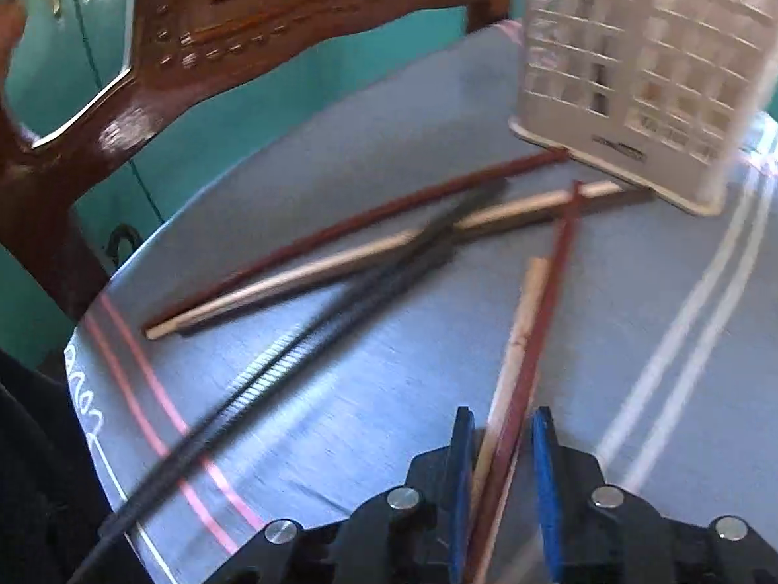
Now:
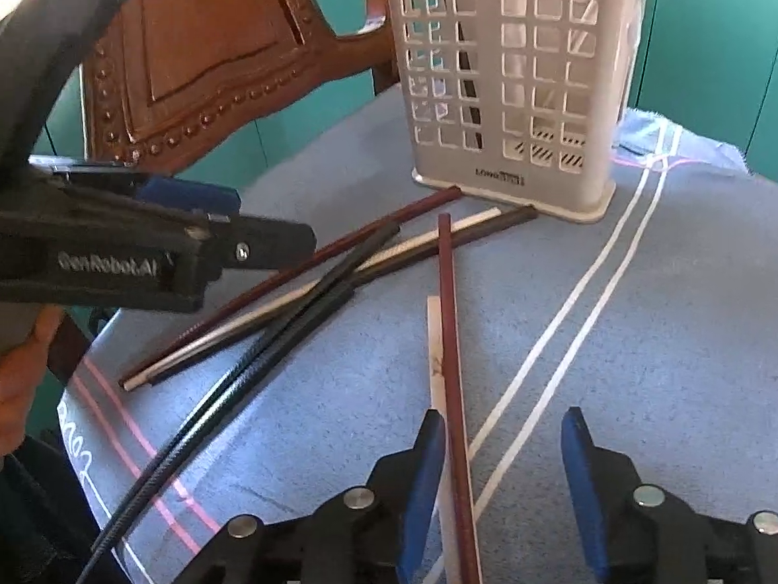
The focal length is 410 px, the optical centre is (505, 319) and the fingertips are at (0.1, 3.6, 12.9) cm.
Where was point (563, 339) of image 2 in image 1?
[683, 347]
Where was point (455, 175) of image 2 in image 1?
[567, 136]
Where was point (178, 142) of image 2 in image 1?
[243, 50]
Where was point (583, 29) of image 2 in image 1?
[753, 17]
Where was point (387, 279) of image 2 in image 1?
[496, 243]
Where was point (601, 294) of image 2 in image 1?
[720, 301]
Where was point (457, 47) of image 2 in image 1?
out of view
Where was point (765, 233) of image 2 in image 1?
out of view
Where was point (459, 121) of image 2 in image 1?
[585, 78]
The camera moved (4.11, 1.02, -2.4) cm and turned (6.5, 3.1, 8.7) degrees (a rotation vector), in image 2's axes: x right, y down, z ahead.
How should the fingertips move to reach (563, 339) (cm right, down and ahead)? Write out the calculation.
Same point in image 1: (683, 347)
Lens distortion: too large to triangulate
Depth ≈ 17.9 cm
Right of the camera = (x − centre x) × depth / focal length = (563 − 505) × 17.9 / 410 = 2.5 cm
Down from the camera = (y − centre y) × depth / focal length = (339 − 319) × 17.9 / 410 = 0.9 cm
From the fingertips = (right, down, depth) − fingertips = (2.5, 0.9, 17.9) − (0.1, 3.6, 12.9) = (2.4, -2.7, 5.0) cm
Between the fingers? no
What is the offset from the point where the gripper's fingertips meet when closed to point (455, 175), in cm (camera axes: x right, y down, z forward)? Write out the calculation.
Same point in image 1: (567, 136)
Lens distortion: too large to triangulate
Depth ≈ 24.9 cm
Right of the camera ≈ -3.2 cm
Down from the camera ≈ -9.2 cm
From the fingertips = (right, down, depth) − fingertips = (-3.2, -9.2, 24.9) − (0.1, 3.6, 12.9) = (-3.3, -12.8, 12.0) cm
Between the fingers? no
